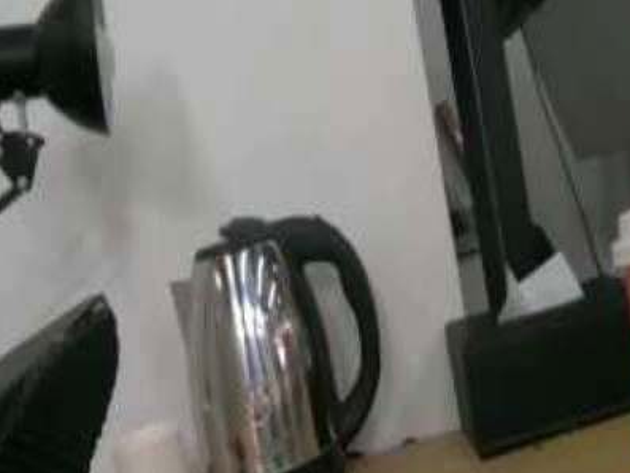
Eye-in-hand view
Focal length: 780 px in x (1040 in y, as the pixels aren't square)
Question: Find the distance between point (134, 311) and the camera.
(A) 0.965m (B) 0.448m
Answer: A

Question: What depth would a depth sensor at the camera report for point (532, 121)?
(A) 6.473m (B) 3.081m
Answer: B

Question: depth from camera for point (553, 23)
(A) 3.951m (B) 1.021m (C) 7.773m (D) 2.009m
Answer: D

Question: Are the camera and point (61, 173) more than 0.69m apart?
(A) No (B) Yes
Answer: B

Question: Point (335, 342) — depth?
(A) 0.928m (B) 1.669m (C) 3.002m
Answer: A

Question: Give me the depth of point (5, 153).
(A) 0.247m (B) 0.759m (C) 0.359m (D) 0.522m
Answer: B

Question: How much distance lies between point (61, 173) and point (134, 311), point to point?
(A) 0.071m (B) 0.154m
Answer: B

